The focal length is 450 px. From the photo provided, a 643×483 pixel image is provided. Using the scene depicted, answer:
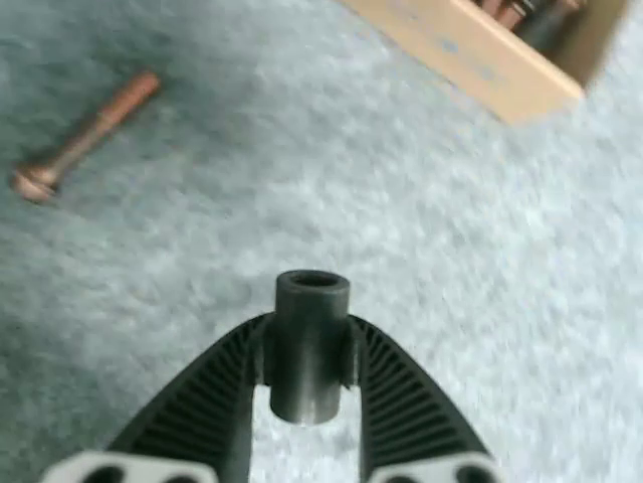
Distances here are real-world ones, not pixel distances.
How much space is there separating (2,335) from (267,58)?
0.169 m

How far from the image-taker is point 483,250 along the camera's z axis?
0.809ft

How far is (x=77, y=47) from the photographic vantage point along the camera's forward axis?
199mm

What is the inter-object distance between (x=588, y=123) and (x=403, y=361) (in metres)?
0.233

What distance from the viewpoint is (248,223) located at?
0.705ft

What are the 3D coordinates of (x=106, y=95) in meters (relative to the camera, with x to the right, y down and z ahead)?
(-0.100, -0.065, 0.201)

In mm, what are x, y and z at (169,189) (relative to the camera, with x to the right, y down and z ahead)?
(-75, -24, 206)

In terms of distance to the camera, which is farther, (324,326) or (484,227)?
(484,227)

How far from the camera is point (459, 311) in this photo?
0.243m

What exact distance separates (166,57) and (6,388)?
0.519 feet

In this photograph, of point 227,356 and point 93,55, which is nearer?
point 227,356

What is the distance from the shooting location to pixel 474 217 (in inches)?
9.65

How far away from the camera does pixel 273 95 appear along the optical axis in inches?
8.65

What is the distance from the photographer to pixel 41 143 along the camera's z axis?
194mm

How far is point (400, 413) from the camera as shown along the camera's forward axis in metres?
0.089

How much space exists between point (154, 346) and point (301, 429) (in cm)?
8.1

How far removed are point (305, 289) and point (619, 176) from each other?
0.818ft

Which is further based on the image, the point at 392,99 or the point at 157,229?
the point at 392,99

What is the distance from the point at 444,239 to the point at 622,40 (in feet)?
0.566

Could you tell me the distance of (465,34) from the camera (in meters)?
0.206

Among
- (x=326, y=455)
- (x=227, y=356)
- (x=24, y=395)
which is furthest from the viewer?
(x=326, y=455)

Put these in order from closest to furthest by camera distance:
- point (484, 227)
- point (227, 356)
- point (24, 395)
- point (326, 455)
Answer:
point (227, 356)
point (24, 395)
point (326, 455)
point (484, 227)

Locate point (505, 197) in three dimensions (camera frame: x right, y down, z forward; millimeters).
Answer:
(95, -24, 251)
